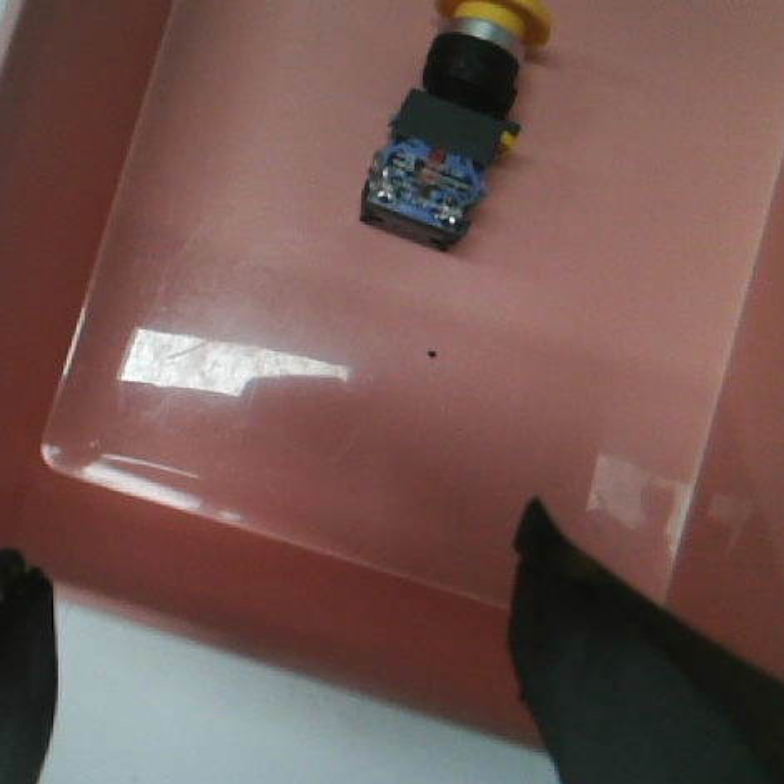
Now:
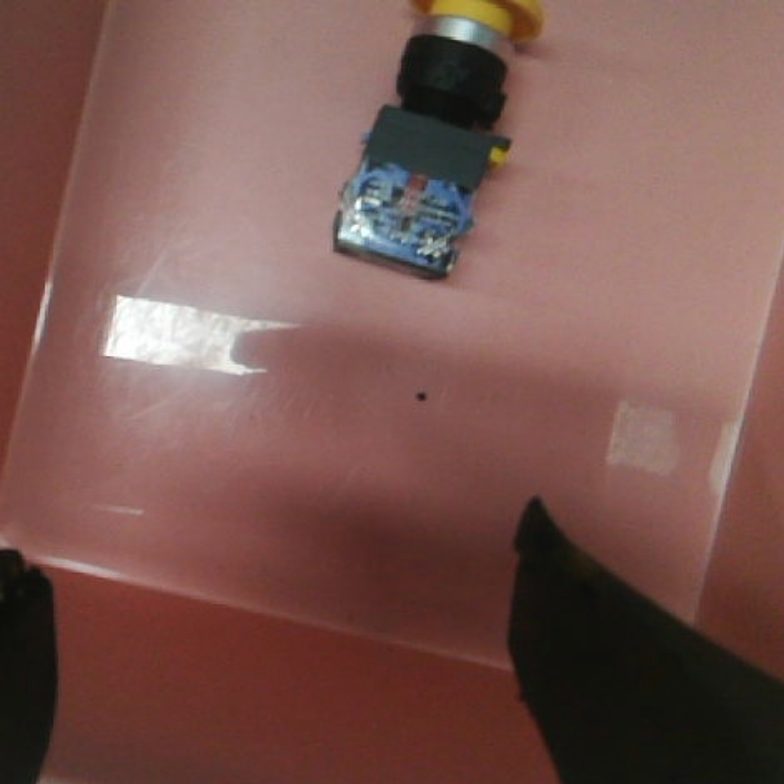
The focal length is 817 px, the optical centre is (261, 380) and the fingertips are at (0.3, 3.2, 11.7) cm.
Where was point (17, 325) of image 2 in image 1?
[74, 279]
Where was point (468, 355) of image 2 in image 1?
[476, 319]
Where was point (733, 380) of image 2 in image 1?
[711, 359]
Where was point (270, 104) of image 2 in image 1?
[310, 89]
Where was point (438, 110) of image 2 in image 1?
[458, 98]
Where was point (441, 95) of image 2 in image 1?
[461, 85]
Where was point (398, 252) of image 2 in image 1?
[418, 215]
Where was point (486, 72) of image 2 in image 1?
[501, 67]
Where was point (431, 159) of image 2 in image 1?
[450, 137]
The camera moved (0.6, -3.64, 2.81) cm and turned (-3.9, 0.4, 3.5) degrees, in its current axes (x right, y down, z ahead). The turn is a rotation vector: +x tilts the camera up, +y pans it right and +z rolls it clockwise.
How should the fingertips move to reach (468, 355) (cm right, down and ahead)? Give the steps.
Same point in image 1: (476, 319)
Lens distortion: small
Corrected for the turn = (476, 319) rotated by (3.9, -0.4, -3.5) degrees = (466, 250)
Disparity in y = 250 - 355 = -105 px
Pixels from centre = 250 - 380 = -130 px
Depth = (focal length * move down - pixels from centre * move ahead) / disparity = (817 * (-3.64) - (-130) * 2.81) / (-105) = (-2973.88 - (-365.3)) / (-105) = -2608.58 / (-105) = 24.8 cm
Right of the camera = (x - centre x) * depth / focal length = (468 - 261) * 24.8 / 817 = 6.3 cm
Down from the camera = (y - centre y) * depth / focal length = (355 - 380) * 24.8 / 817 = -0.8 cm
Offset = (right, down, depth) - fingertips = (6.3, -0.8, 24.8) - (0.3, 3.2, 11.7) = (6.0, -4.0, 13.1) cm
Is that point where the fingertips would close? no
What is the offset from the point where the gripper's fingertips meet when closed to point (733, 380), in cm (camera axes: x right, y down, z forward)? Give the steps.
Same point in image 1: (711, 359)
Lens distortion: small
Corrected for the turn = (711, 359) rotated by (3.9, -0.4, -3.5) degrees = (702, 276)
Disparity in y = 276 - 380 = -104 px
Pixels from centre = 276 - 380 = -104 px
Depth = (focal length * move down - pixels from centre * move ahead) / disparity = (817 * (-3.64) - (-104) * 2.81) / (-104) = (-2973.88 - (-292.24)) / (-104) = -2681.64 / (-104) = 25.8 cm
Right of the camera ~ 14.7 cm
Down from the camera ~ 0.0 cm
Offset = (right, down, depth) - fingertips = (14.7, 0.0, 25.8) - (0.3, 3.2, 11.7) = (14.4, -3.2, 14.1) cm
Is that point where the fingertips would close? no
